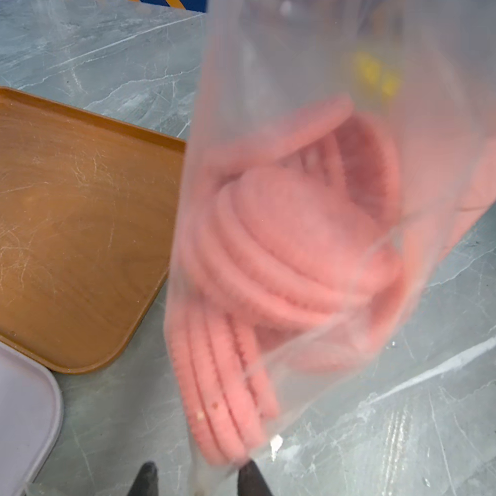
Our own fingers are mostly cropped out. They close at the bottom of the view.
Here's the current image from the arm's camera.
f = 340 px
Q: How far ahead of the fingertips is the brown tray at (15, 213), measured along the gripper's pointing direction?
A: 234 mm
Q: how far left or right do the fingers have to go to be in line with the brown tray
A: 162 mm to the left
